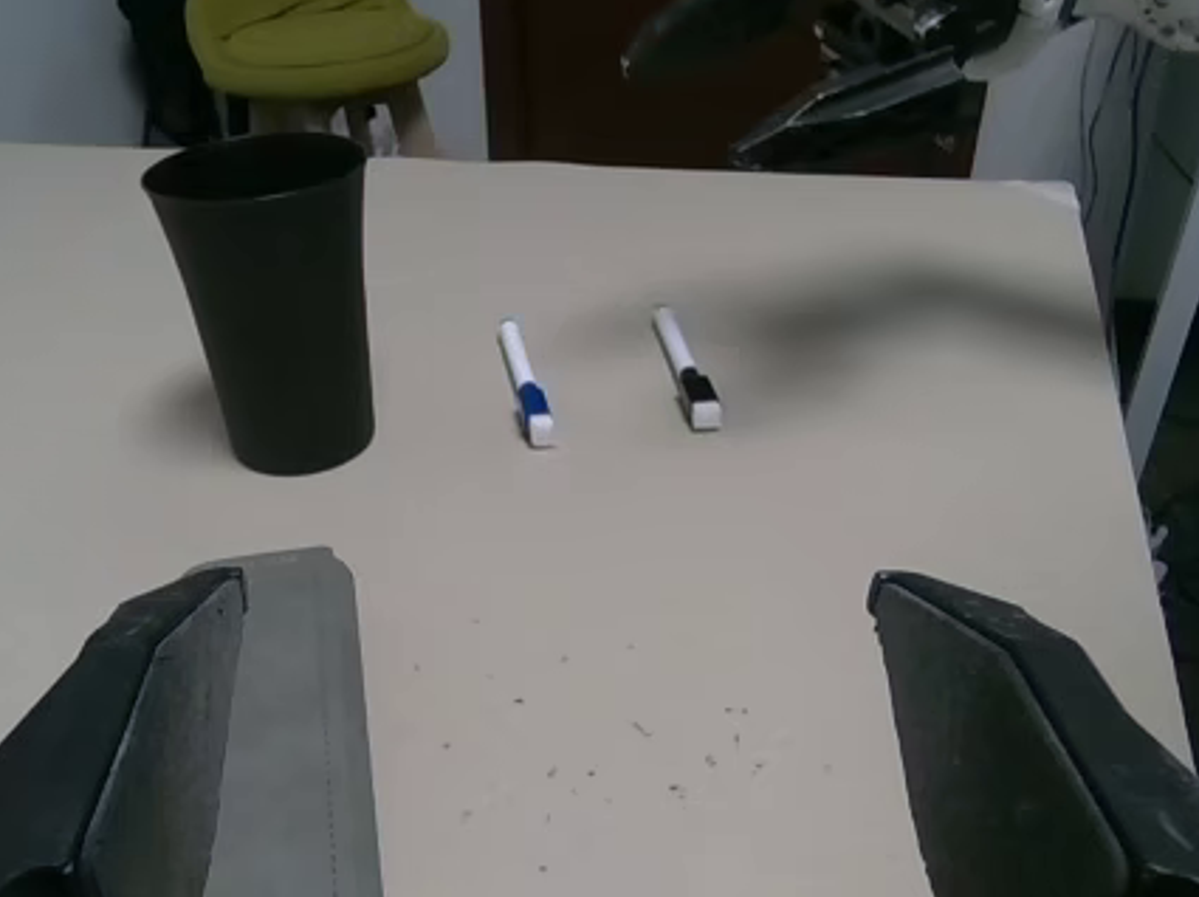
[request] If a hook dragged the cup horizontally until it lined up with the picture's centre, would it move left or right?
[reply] Right.
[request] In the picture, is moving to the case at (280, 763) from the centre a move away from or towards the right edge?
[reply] Away from.
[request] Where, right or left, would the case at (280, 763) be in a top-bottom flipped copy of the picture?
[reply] Left.
